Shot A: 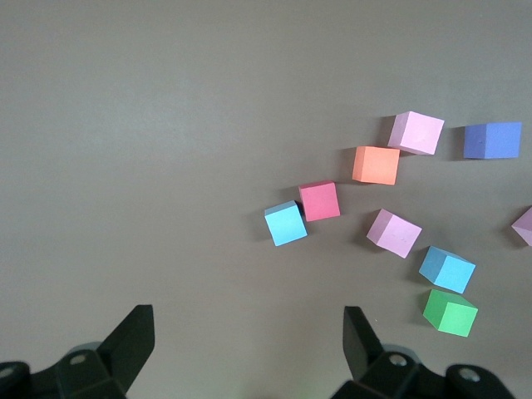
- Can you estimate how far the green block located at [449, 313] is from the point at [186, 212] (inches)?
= 21.0
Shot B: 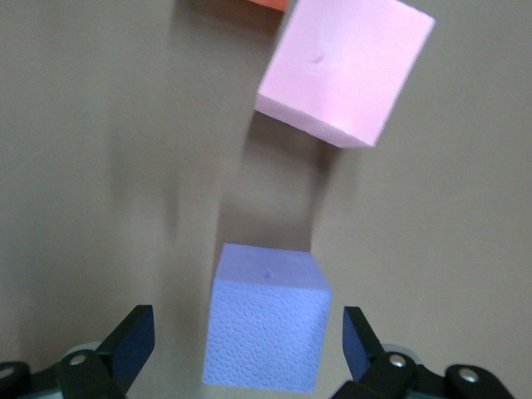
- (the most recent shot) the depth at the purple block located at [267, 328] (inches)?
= 6.5
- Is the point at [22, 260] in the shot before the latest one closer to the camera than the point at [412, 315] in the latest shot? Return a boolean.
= False
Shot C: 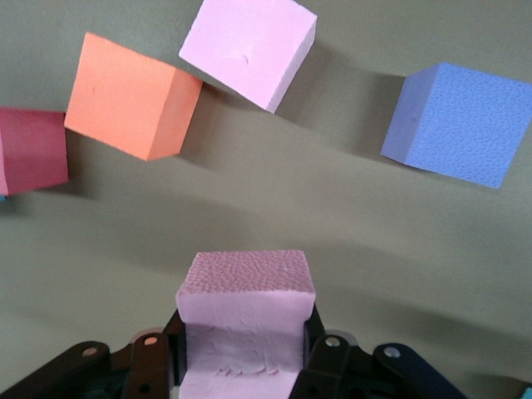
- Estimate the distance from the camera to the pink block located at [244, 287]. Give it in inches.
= 5.1
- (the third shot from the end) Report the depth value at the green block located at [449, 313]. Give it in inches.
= 23.6
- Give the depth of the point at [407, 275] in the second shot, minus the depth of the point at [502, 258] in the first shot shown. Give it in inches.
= -16.6
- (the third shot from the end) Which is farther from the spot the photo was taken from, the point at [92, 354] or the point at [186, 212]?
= point at [186, 212]
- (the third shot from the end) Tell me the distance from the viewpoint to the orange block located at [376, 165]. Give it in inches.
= 21.9
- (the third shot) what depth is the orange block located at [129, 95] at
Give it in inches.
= 7.9
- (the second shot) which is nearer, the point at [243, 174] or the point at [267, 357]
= point at [267, 357]
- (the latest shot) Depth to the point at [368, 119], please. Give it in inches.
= 9.8
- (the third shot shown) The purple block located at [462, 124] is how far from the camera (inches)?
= 7.4
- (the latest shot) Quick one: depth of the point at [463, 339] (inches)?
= 11.2
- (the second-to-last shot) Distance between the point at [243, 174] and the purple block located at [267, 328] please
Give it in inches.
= 3.8
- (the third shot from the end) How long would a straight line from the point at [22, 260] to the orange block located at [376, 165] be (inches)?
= 27.8
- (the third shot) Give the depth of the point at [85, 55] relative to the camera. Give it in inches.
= 7.8
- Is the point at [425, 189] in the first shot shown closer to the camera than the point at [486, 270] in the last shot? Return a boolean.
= False
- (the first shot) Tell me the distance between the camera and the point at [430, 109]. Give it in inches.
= 23.7
